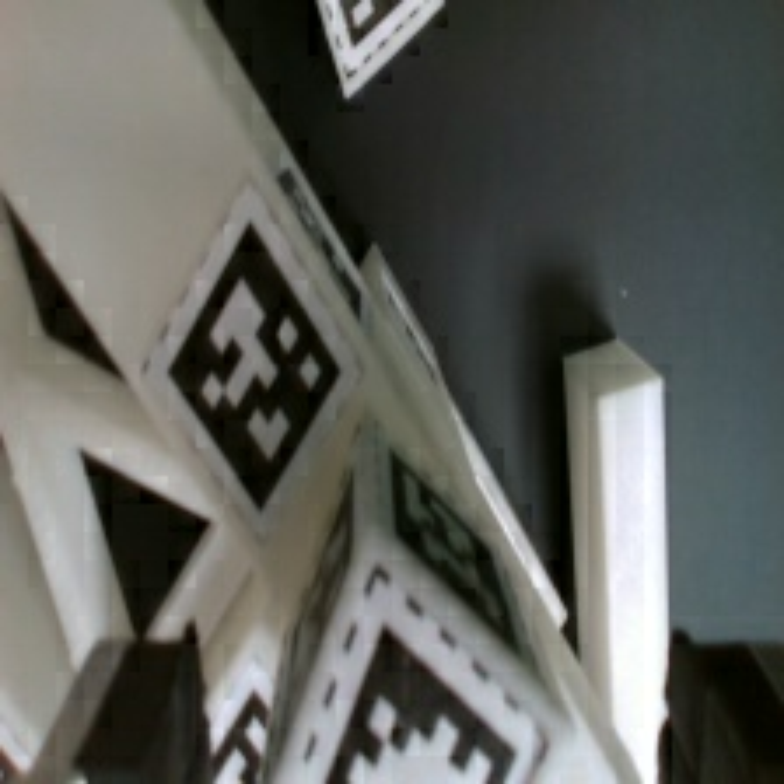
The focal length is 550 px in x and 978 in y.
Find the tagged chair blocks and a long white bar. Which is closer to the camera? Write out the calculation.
Tagged chair blocks: pixel (264, 351), depth ≈ 9.2 cm
Long white bar: pixel (617, 526), depth ≈ 17.9 cm
Compare the depths: 9.2 < 17.9
Answer: tagged chair blocks
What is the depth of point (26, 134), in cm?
8.5
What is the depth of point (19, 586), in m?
0.11
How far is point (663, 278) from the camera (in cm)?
20.1
